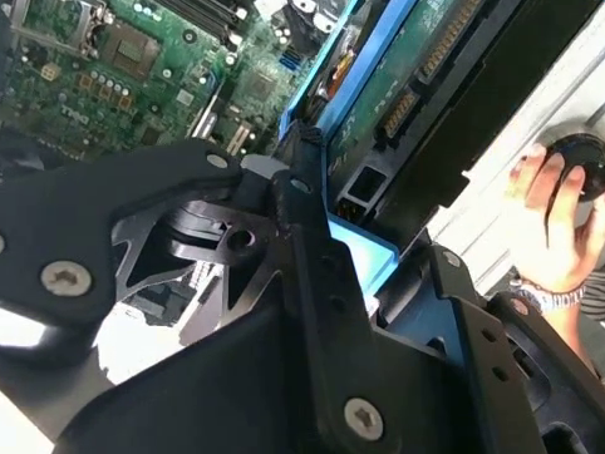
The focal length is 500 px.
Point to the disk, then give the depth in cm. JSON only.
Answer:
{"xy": [443, 43], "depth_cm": 10.6}

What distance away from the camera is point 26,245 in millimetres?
69

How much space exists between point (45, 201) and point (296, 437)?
0.051 metres

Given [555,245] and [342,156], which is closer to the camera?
[342,156]

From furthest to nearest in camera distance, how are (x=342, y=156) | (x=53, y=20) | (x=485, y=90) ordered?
1. (x=53, y=20)
2. (x=342, y=156)
3. (x=485, y=90)

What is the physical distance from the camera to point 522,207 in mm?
460

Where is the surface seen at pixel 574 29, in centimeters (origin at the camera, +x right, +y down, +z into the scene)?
(5.5, -4.0, 9.8)

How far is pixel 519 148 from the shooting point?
0.478 metres

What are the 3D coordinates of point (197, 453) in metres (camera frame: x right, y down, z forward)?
(-0.012, 0.027, 0.060)

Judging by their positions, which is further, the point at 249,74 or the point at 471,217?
the point at 471,217

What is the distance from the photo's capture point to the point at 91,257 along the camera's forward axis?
2.86 inches

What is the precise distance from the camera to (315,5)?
0.869 feet

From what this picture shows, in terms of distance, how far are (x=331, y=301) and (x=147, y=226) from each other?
3.8 cm

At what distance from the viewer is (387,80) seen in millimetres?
123

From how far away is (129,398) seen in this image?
0.062 meters

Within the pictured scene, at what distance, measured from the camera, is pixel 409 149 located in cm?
11.6
